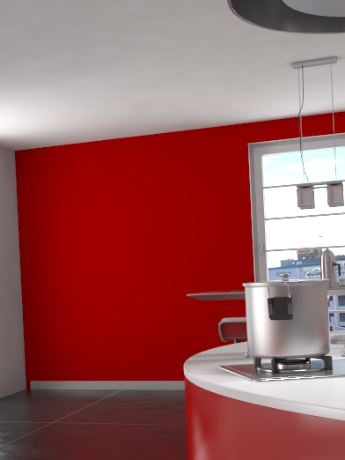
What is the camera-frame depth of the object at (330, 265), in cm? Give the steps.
Edge pixels: (329, 248), (330, 288)
Physical size across the line of sight ≈ 27.8 cm
Size in the image = √((330 - 329)² + (288 - 248)²) = 40 px
Focal length ≈ 780 px
Distance from the camera = focal length × physical size / size in the image = 780 × 27.8 / 40 = 542.1 cm
